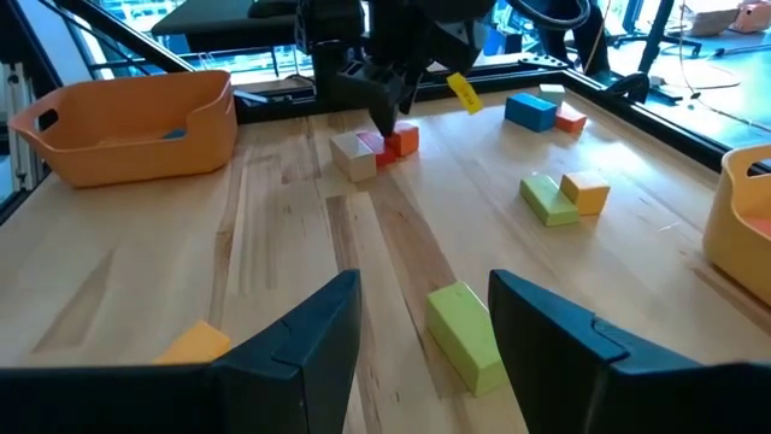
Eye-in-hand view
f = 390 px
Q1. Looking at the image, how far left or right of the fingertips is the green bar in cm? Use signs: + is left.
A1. -3.0

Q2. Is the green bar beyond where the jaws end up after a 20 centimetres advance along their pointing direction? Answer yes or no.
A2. No

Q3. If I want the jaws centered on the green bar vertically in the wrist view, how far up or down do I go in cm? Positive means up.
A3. -8.7

